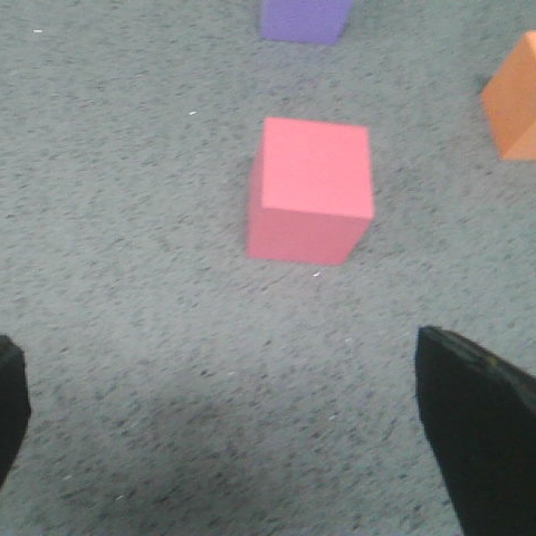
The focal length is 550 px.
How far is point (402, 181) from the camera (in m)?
0.378
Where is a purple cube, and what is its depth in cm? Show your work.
Pixel: (304, 21)
Opposite edges: (261, 22), (345, 22)
Size in pixels = 345 − 261 = 84 px
Physical size ≈ 6.3 cm
Distance = focal length × physical size ÷ size in pixels = 550 × 6.3 ÷ 84 = 41.2 cm
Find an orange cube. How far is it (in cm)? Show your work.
Pixel: (529, 95)
Opposite edges: (529, 31), (529, 159)
Size in pixels = 159 − 31 = 128 px
Physical size ≈ 8.6 cm
Distance = focal length × physical size ÷ size in pixels = 550 × 8.6 ÷ 128 = 37.0 cm
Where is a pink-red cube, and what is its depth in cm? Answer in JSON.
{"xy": [312, 209], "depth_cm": 28.7}
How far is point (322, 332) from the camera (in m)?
0.320
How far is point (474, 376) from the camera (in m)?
0.083
